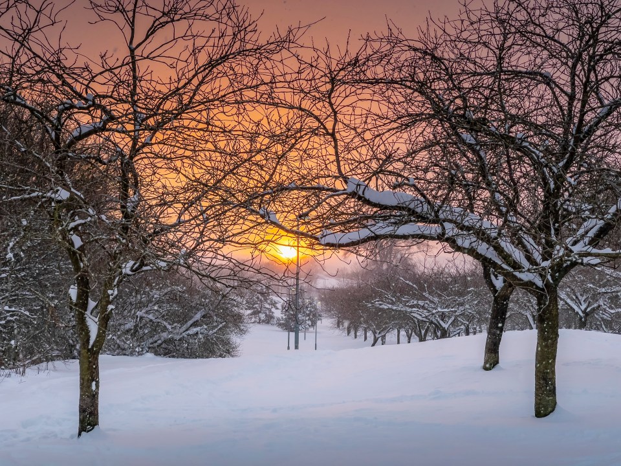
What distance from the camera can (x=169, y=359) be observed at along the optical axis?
1792 centimetres

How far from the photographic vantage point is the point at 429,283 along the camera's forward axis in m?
31.2

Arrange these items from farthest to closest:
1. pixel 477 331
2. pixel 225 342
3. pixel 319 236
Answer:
pixel 477 331 > pixel 225 342 > pixel 319 236

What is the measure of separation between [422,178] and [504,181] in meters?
0.96

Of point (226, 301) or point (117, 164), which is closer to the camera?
point (117, 164)

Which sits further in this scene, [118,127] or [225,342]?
[225,342]

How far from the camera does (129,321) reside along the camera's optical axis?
2320cm

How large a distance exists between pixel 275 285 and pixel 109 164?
2.33 m

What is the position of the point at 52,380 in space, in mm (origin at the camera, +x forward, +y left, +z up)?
(12125, 6514, -3709)

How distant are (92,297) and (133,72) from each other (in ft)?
46.7

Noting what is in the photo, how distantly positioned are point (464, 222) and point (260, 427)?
4837 mm

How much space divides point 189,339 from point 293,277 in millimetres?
20748

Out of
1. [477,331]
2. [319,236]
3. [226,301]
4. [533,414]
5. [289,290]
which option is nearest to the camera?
[289,290]

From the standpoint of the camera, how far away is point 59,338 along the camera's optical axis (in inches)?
762

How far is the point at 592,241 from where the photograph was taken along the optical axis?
6223 millimetres

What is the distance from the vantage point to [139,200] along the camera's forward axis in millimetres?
4777

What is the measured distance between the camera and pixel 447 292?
98.1ft

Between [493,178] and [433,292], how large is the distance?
2564 centimetres

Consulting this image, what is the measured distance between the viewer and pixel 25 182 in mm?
6605

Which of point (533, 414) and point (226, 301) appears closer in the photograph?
point (533, 414)

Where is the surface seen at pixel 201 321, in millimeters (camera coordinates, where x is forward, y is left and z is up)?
(24625, 5580, -4520)

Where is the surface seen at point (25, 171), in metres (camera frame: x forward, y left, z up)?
(6.60, 3.91, 0.85)

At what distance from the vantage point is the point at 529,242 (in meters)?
6.16
